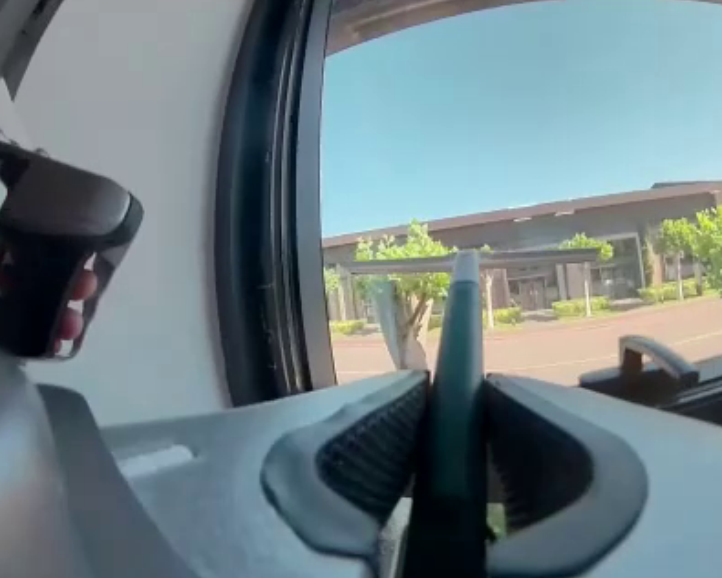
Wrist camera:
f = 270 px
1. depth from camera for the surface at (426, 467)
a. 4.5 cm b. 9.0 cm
b.
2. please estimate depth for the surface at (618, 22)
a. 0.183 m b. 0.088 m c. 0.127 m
a.
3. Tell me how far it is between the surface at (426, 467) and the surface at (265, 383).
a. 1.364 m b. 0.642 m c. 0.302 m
c.
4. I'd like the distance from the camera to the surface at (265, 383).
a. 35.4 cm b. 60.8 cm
a.
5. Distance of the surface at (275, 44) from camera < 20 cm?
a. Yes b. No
b.
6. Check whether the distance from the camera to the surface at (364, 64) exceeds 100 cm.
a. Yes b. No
b.
